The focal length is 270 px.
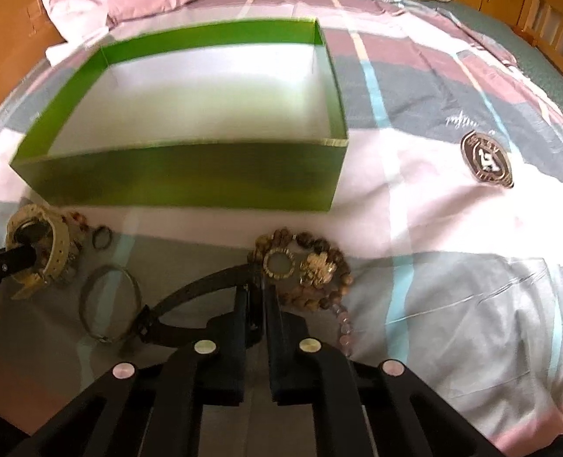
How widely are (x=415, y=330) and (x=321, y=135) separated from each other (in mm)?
174

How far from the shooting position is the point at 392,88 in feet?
0.892

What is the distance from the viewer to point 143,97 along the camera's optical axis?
10.55 inches

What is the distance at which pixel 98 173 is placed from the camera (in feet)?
0.509

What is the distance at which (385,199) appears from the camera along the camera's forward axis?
0.202 meters

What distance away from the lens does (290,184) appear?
167 millimetres

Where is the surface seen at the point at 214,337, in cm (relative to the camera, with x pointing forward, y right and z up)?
(7.8, -2.1, -3.5)

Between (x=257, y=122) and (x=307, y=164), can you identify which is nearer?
(x=307, y=164)

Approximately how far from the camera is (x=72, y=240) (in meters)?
0.177

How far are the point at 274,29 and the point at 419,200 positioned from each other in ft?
0.747

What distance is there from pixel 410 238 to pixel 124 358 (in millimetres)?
223

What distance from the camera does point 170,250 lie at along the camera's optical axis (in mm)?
182

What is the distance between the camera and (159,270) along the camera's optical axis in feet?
0.574

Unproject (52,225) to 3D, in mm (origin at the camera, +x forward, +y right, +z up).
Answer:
(136, -157, 2)

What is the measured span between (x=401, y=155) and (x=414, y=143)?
2.6cm

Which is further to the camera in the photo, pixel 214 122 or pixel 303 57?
pixel 303 57

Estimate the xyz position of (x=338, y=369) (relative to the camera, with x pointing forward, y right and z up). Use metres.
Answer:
(0.063, 0.016, -0.037)

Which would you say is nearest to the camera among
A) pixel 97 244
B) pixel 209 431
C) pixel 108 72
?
pixel 209 431

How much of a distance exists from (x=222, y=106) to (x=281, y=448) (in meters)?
0.298

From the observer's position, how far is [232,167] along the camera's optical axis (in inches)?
6.04

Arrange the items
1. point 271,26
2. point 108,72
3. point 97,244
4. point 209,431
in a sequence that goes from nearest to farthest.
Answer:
point 209,431 < point 97,244 < point 271,26 < point 108,72

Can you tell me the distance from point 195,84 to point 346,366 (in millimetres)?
319

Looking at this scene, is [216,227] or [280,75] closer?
[216,227]
